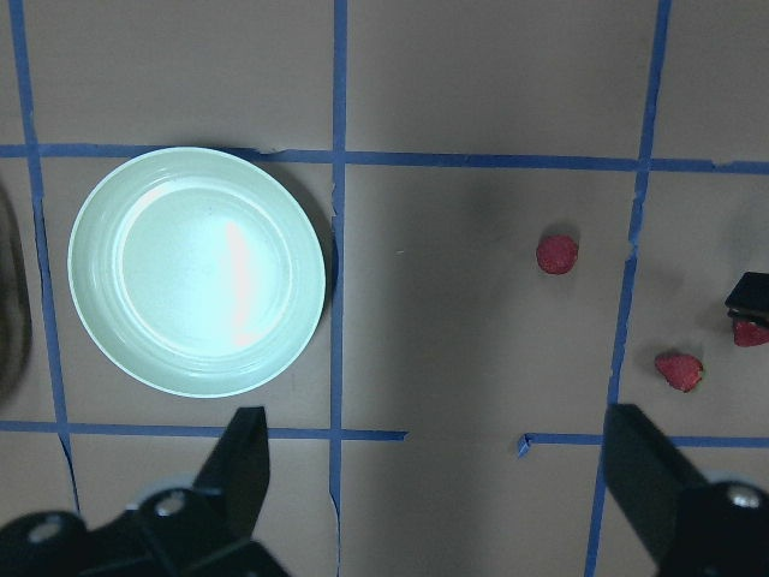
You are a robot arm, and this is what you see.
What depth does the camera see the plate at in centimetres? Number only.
44.7
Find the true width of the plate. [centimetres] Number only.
19.5
